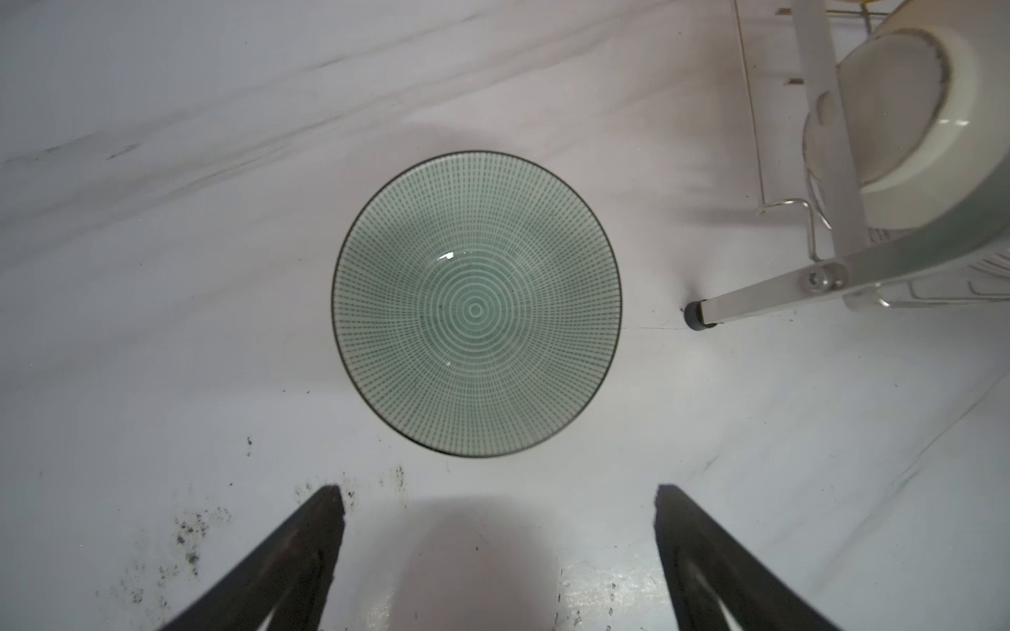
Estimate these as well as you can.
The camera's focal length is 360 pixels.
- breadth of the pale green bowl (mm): 113
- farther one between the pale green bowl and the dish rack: pale green bowl
